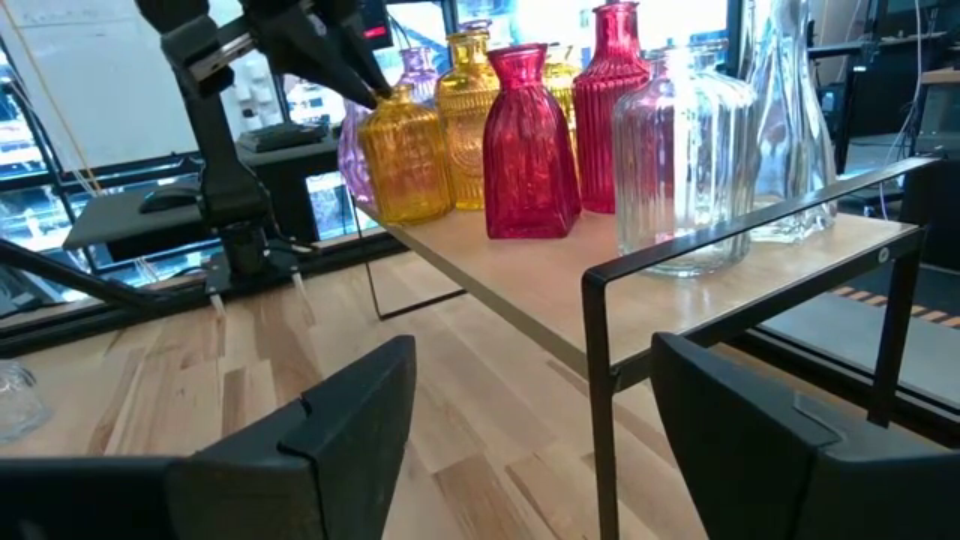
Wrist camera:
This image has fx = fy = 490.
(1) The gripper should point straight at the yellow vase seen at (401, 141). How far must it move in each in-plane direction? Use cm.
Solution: left by 7.4 and up by 2.1
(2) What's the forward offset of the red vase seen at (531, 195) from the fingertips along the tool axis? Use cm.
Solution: 19.5
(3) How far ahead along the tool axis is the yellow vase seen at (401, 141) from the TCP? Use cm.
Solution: 25.9
